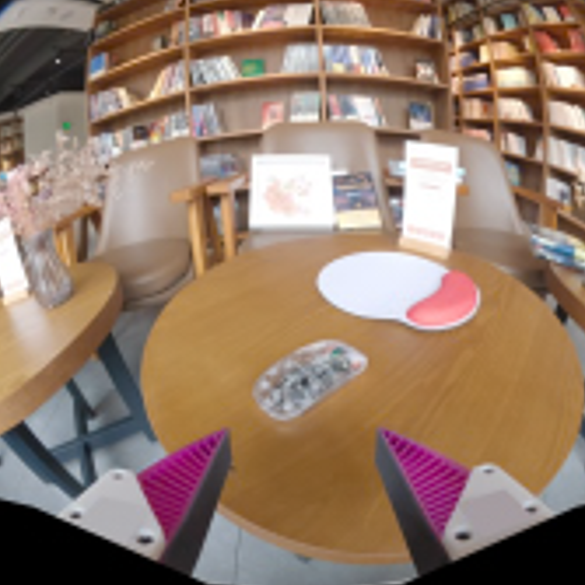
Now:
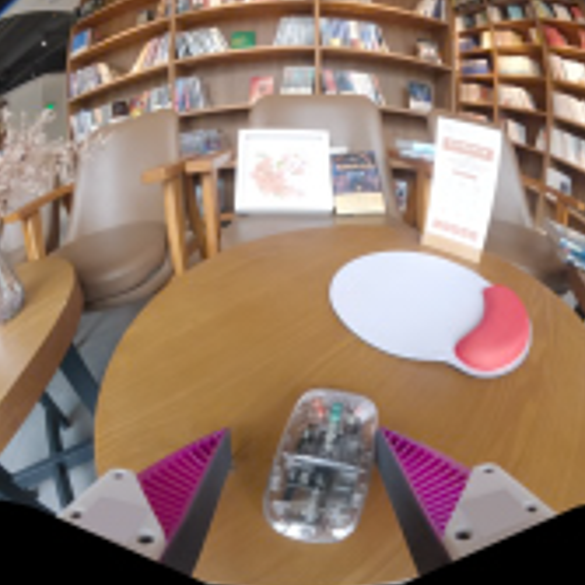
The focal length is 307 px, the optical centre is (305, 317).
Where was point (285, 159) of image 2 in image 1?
[292, 182]
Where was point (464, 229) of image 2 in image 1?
[432, 231]
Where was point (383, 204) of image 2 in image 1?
[379, 219]
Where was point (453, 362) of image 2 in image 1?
[403, 320]
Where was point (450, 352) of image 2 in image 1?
[402, 313]
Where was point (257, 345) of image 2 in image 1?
[262, 311]
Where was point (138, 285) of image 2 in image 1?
[166, 289]
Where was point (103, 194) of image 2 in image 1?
[130, 212]
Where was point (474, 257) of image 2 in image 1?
[443, 254]
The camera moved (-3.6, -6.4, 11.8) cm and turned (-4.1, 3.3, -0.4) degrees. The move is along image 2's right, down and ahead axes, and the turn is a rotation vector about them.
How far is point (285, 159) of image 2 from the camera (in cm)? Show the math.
In image 1: (292, 182)
Lens distortion: too large to triangulate
Depth ≈ 87.9 cm
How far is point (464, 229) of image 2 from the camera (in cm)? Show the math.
In image 1: (432, 231)
Lens distortion: too large to triangulate
Depth ≈ 43.5 cm
